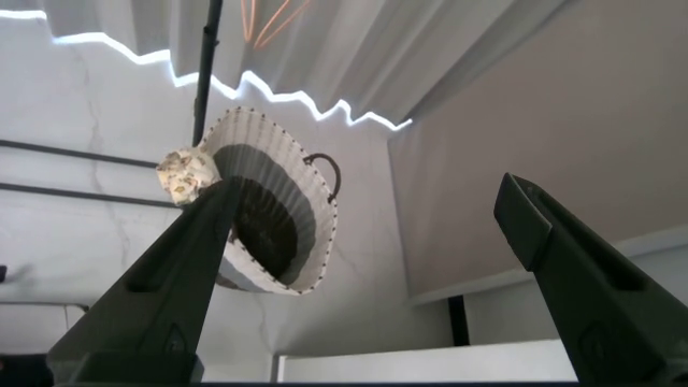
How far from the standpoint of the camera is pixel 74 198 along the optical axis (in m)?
1.090

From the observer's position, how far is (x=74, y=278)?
3.318ft

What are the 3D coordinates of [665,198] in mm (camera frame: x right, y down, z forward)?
(806, 13, 844)

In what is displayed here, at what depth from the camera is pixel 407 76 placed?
1406 millimetres

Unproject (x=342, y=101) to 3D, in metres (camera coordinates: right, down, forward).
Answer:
(0.010, -0.426, 1.614)

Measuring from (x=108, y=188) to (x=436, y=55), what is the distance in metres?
1.246

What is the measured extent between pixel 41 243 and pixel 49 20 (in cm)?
72.8

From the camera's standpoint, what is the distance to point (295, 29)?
1210 millimetres

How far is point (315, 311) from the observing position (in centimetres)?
128.4

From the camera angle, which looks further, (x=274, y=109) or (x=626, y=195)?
(x=274, y=109)

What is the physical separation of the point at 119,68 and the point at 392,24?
103.2 centimetres

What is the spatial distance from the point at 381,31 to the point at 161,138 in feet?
2.897

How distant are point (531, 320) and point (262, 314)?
0.937 metres

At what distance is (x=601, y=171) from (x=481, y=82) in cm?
58.5

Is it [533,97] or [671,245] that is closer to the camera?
[671,245]

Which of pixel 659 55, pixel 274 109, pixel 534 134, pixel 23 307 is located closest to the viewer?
pixel 23 307

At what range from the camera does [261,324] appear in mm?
1183

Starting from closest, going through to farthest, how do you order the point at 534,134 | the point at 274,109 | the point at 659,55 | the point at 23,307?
the point at 23,307 → the point at 659,55 → the point at 534,134 → the point at 274,109

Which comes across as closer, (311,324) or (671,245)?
(671,245)

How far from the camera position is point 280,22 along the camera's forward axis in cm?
119.8

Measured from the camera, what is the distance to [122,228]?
111.6 centimetres

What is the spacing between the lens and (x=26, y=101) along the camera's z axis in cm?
113.6

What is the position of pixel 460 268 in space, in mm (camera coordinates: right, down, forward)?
(450, 280, 1294)
